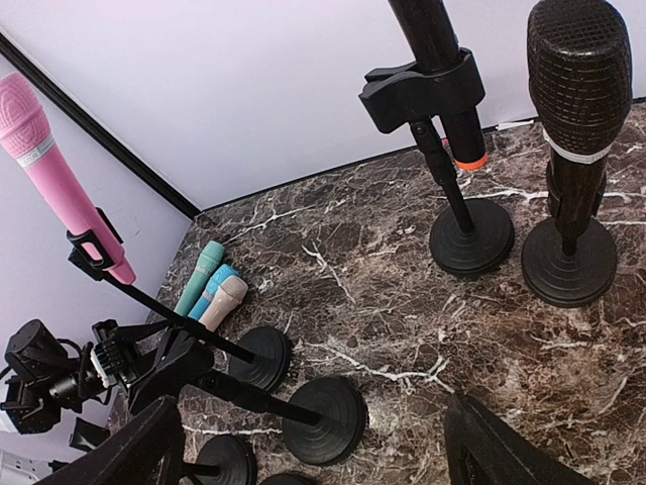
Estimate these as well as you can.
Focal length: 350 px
The black microphone near (x=577, y=37) is the goal; which way does the pink microphone near (x=25, y=133) move relative to the camera: farther or closer? Closer
right or left: the black microphone near (x=577, y=37) position relative to gripper in the photo? Right
which direction should the gripper slide sideways so it gets closer to the pink microphone near (x=25, y=133)? Left
